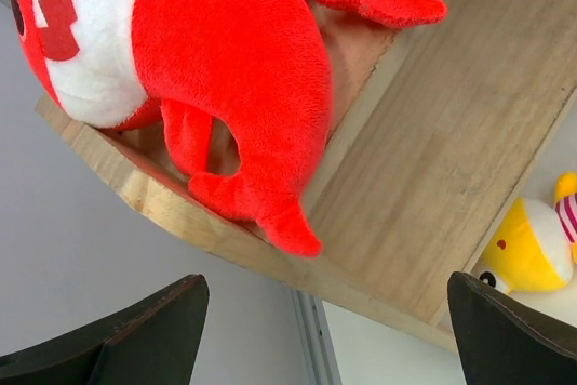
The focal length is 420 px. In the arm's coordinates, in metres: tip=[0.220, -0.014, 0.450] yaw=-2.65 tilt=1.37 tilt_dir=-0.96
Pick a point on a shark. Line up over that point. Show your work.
Shark: pixel (210, 56)
Spot straight below the gripper: (487, 368)
Gap right in the image ≈ -0.026 m
Gap up in the image ≈ 0.085 m
Image right, in the arm's axes = (cos(yaw), sin(yaw)) = (cos(-2.65), sin(-2.65)) = (-0.882, -0.472)
Image up, in the arm's axes = (-sin(yaw), cos(yaw)) = (0.472, -0.882)
Move = gap right × image right + gap up × image up = -0.026 × (-0.882, -0.472) + 0.085 × (0.472, -0.882) = (0.063, -0.063) m
Target = tip + move = (0.220, -0.014) + (0.063, -0.063) = (0.283, -0.077) m
Distance to move = √(0.063² + (-0.063)²) = 0.089 m
Lined up already (within 0.02 m)? 0.089 ≥ 0.02, so no
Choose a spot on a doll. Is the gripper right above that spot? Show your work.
Doll: pixel (572, 229)
Spot straight below the gripper: (487, 368)
Gap right in the image ≈ 0.080 m
Gap up in the image ≈ 0.156 m
Image right, in the arm's axes = (cos(yaw), sin(yaw)) = (cos(-2.65), sin(-2.65)) = (-0.882, -0.472)
Image up, in the arm's axes = (-sin(yaw), cos(yaw)) = (0.472, -0.882)
Move = gap right × image right + gap up × image up = 0.080 × (-0.882, -0.472) + 0.156 × (0.472, -0.882) = (0.003, -0.175) m
Target = tip + move = (0.220, -0.014) + (0.003, -0.175) = (0.223, -0.189) m
Distance to move = √(0.003² + (-0.175)²) = 0.175 m
Lined up (within 0.02 m)? 0.175 ≥ 0.02, so no
